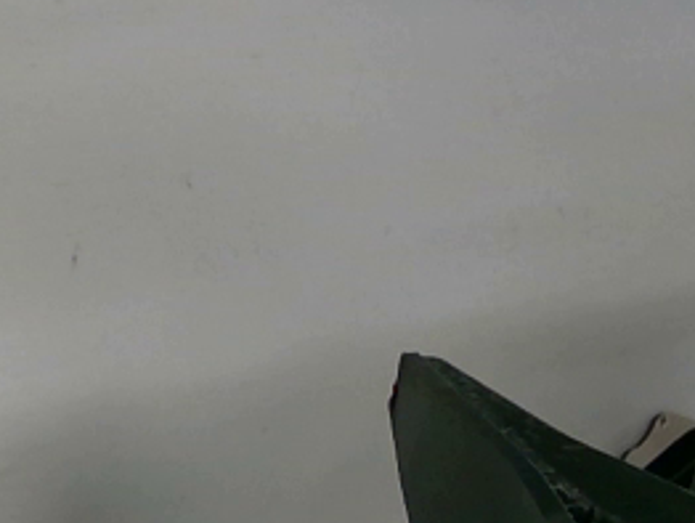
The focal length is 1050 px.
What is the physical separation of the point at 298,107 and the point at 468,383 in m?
0.277

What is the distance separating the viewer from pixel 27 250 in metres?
0.335

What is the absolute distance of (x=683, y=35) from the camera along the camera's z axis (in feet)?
1.593

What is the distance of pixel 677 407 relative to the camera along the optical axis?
1.435 ft

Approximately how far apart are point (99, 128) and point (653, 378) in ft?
0.778

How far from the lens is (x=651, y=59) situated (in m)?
0.474

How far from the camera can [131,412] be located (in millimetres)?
338

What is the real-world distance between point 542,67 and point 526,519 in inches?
14.54

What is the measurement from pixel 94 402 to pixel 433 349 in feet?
0.423

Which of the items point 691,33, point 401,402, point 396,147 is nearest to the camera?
point 401,402

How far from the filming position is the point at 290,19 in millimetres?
400

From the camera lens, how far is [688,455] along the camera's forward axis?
352 mm

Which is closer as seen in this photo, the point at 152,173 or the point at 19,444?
the point at 19,444

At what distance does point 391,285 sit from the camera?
393 millimetres

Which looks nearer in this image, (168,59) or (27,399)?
(27,399)

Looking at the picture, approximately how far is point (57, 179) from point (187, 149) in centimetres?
4.9

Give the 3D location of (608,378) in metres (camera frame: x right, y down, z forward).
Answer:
(0.098, 0.045, 0.426)

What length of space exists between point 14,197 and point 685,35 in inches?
12.04

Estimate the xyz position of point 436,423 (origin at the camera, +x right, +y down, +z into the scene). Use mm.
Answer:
(10, 19, 129)

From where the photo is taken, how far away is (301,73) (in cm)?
39.6

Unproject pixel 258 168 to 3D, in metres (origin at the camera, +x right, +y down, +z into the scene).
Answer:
(-0.033, -0.034, 0.380)

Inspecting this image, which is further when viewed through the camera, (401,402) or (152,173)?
(152,173)

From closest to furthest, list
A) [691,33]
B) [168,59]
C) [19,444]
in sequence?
[19,444] → [168,59] → [691,33]
